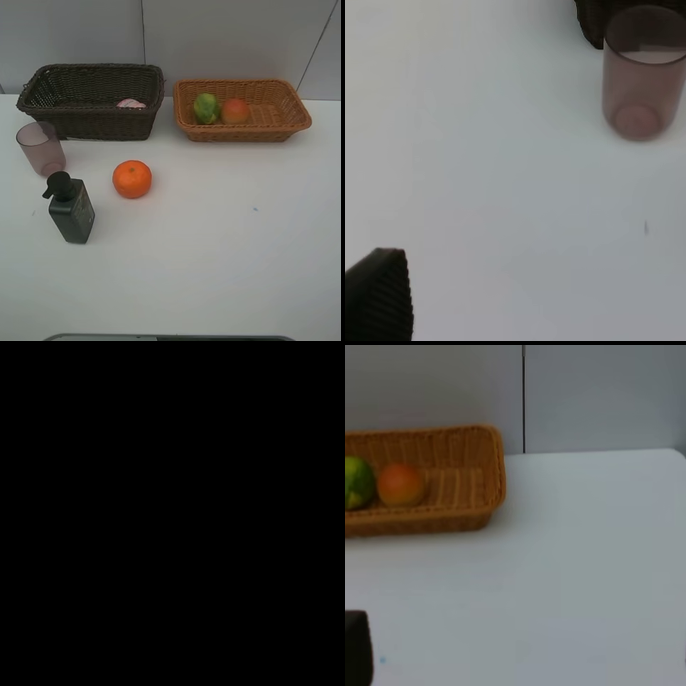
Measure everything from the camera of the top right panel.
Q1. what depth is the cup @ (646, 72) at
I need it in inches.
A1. About 15.7 inches.

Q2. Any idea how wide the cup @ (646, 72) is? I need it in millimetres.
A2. It's about 63 millimetres across.

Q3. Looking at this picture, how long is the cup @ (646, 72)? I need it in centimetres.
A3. It comes to about 11.0 centimetres.

